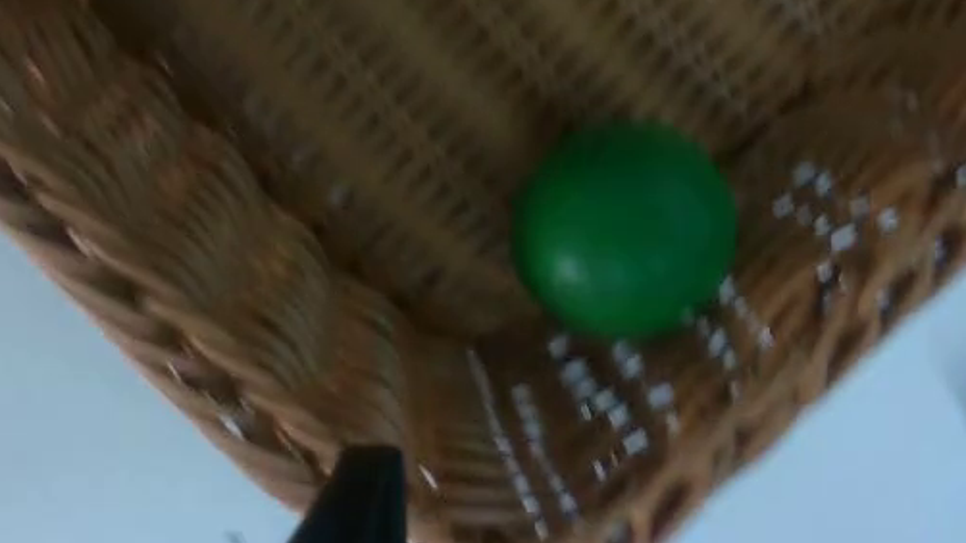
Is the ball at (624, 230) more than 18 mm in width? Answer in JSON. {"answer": true}
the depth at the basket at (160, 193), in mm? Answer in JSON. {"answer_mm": 229}
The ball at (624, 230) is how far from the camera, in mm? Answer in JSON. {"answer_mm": 217}
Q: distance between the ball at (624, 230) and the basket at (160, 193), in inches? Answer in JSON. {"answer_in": 3.5}
